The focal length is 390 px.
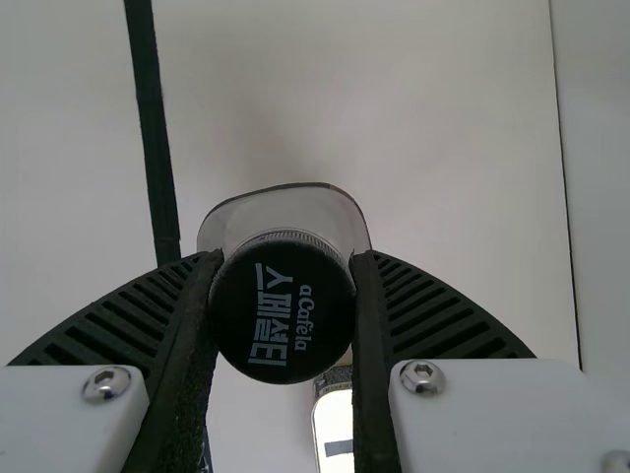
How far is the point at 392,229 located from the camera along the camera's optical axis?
29.7 cm

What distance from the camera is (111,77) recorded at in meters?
0.283

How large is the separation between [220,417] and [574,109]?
1.169 ft

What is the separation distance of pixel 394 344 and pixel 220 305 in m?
0.044

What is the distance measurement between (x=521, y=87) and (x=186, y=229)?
27.9 cm

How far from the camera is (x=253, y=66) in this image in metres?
0.288

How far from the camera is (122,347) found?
0.249 feet

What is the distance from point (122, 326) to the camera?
0.081m

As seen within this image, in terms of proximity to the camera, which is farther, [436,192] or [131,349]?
[436,192]

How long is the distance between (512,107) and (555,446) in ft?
0.990

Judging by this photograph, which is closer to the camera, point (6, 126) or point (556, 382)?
point (556, 382)

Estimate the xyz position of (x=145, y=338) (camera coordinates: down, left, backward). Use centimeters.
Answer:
(2.1, 3.5, -8.0)

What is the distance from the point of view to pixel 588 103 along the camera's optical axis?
27.5cm

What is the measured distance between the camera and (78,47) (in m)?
0.281

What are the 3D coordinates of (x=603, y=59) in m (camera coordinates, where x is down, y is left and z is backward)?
(-0.119, -0.194, -0.258)

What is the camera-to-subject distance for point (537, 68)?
0.974ft

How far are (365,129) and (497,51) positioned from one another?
0.119 meters

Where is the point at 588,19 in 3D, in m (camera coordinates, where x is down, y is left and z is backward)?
(-0.151, -0.189, -0.266)

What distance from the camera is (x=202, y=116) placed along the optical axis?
287 millimetres

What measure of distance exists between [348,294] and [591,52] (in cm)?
28.8

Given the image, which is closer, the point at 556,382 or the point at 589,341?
the point at 556,382
